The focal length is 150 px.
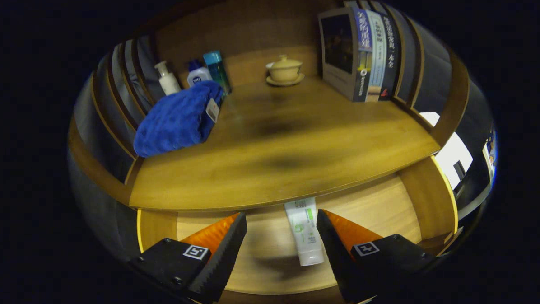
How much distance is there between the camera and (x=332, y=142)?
172 millimetres

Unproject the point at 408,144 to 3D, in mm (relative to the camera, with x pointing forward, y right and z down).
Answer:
(141, 195, -15)

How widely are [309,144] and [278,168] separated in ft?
0.170

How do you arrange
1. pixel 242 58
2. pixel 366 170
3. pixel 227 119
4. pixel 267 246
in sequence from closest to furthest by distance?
pixel 366 170 → pixel 267 246 → pixel 227 119 → pixel 242 58

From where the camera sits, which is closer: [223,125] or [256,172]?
[256,172]

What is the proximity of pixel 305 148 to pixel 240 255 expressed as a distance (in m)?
0.219

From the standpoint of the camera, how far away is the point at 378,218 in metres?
0.164

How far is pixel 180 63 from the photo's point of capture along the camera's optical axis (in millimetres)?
322

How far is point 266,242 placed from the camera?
18.7cm

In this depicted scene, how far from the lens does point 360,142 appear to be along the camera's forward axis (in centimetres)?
16.3

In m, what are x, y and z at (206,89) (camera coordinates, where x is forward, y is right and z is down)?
(0.261, -0.134, -0.148)

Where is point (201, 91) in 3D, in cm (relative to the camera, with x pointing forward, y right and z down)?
(25.6, -14.2, -14.2)

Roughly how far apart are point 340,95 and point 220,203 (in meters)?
0.304

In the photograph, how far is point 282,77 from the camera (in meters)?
0.323

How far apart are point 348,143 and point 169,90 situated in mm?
482

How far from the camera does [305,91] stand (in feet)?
0.957

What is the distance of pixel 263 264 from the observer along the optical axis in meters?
0.166

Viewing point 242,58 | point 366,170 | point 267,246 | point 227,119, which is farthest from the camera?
point 242,58

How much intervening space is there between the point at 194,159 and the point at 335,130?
0.207m

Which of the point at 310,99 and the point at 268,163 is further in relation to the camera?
the point at 310,99

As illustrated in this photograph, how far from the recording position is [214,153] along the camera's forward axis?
7.84 inches

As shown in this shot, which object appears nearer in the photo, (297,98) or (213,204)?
(213,204)

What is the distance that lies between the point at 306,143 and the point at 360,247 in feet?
0.477
